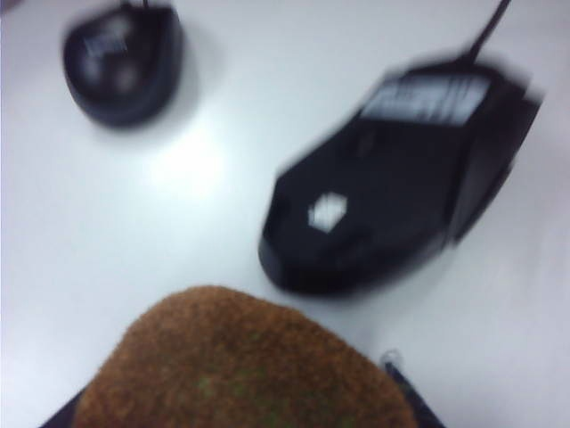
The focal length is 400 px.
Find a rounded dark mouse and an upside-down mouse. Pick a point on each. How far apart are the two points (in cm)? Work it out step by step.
Rounded dark mouse: at (123, 62), depth ≈ 19.8 cm
Upside-down mouse: at (392, 191), depth ≈ 11.5 cm
Offset in the image plane ≈ 12.9 cm
Depth offset = 19.8 - 11.5 = 8.3 cm
Distance = √(offset in the image plane² + depth offset²) = √(12.9² + 8.3²) = 15.3 cm
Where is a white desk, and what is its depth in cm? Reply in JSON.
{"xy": [223, 170], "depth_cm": 18.6}
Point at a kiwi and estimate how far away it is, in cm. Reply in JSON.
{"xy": [241, 366], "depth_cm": 7.5}
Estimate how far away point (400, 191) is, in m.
0.114
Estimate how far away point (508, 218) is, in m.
0.156
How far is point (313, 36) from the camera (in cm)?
24.2
